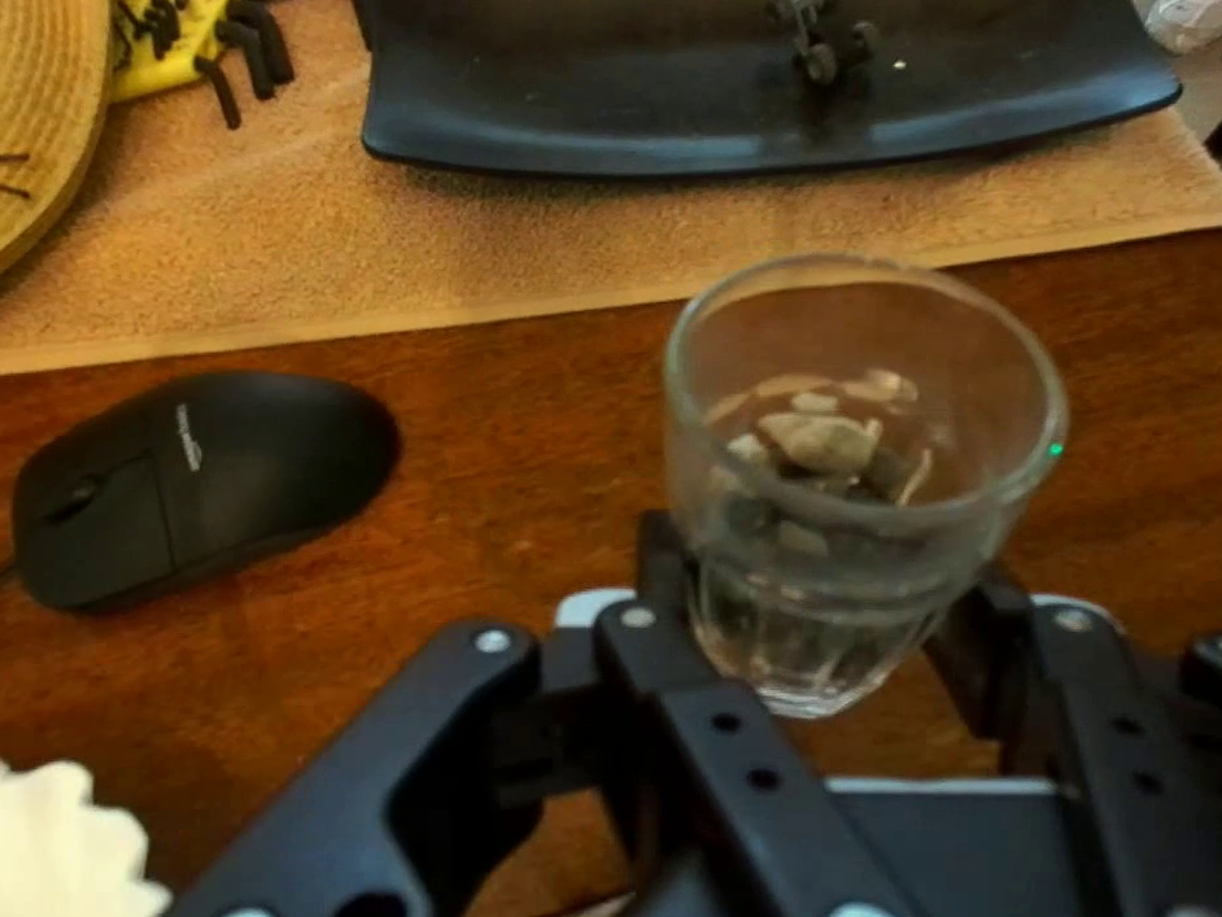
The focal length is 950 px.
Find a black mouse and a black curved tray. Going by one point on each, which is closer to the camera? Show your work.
Black mouse: at (231, 462), depth ~ 25.6 cm
Black curved tray: at (641, 88), depth ~ 34.1 cm
Comparison: 25.6 < 34.1
Closer to the camera: black mouse
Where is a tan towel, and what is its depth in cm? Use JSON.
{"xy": [248, 238], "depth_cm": 32.4}
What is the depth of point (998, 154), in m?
0.32
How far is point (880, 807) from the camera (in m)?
0.09
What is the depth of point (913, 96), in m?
0.33
